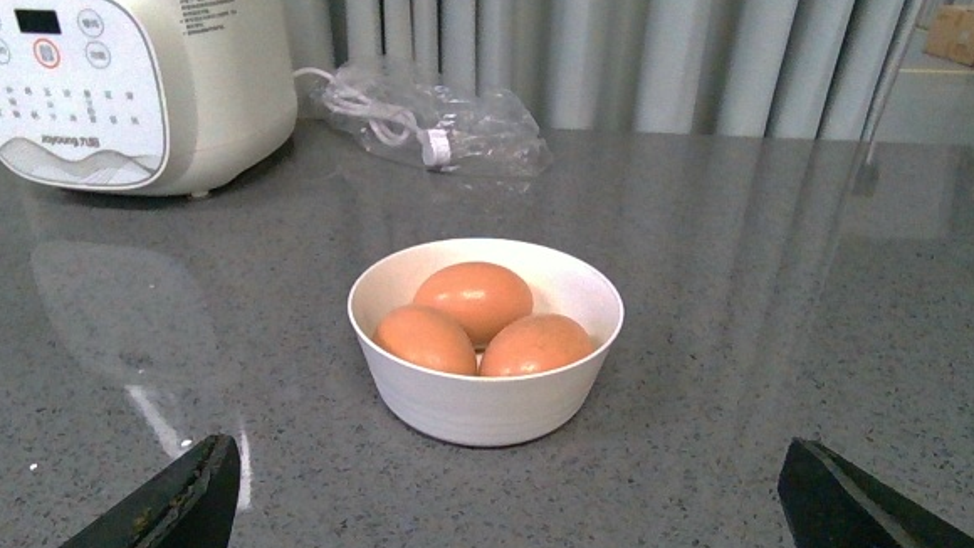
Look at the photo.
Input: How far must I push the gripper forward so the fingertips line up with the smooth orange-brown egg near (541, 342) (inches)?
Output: Roughly 5.8 inches.
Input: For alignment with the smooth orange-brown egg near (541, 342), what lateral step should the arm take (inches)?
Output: For the smooth orange-brown egg near (541, 342): 1.2 inches to the right.
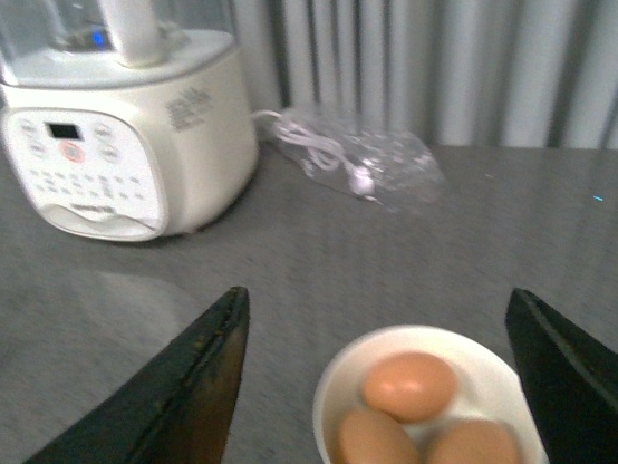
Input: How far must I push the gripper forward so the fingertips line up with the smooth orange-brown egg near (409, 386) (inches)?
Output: Roughly 3.6 inches.
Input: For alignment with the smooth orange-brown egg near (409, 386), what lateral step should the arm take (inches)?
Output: For the smooth orange-brown egg near (409, 386): 1.3 inches to the right.
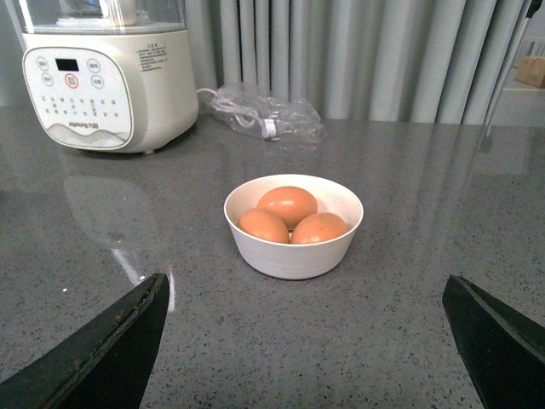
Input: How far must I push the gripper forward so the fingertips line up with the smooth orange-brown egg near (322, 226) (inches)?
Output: Roughly 5.9 inches.
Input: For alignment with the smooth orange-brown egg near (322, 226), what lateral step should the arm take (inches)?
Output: For the smooth orange-brown egg near (322, 226): 1.2 inches to the right.
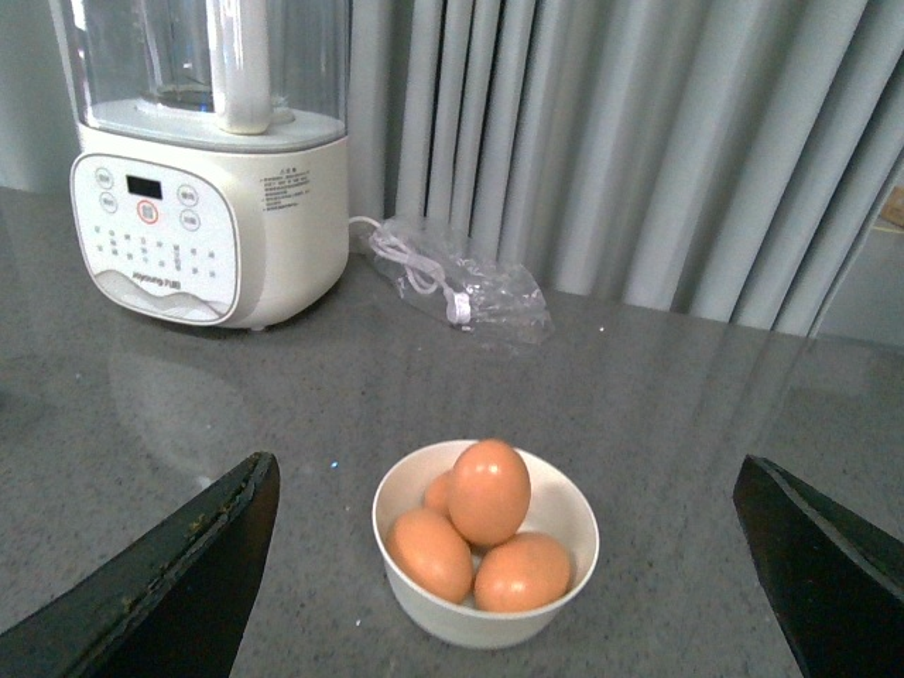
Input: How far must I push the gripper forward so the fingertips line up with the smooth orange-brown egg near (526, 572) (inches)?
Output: Roughly 4.0 inches.
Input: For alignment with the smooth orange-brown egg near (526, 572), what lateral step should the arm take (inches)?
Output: For the smooth orange-brown egg near (526, 572): 1.1 inches to the right.
